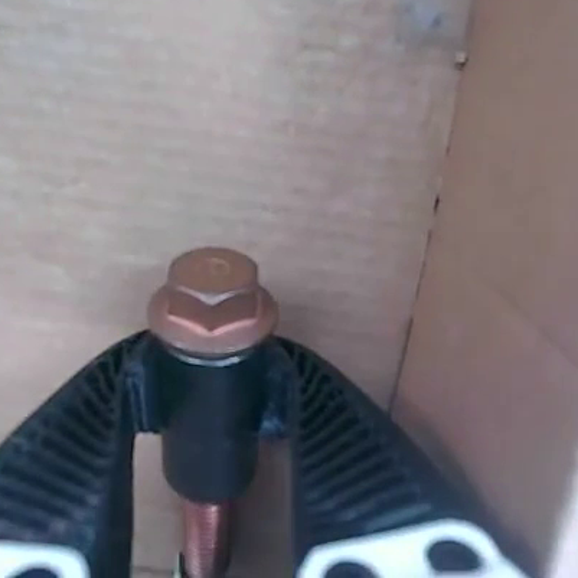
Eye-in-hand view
How far should the jaws open to grab the bolt @ (212, 312)? Answer in a sentence.
The breadth of the bolt @ (212, 312) is about 1.9 centimetres.
Can you tell me which is farther away, the cardboard box @ (84, 84) or the bolt @ (212, 312)? Answer in a sentence.
From the camera's viewpoint, the farther of the cardboard box @ (84, 84) and the bolt @ (212, 312) is the cardboard box.
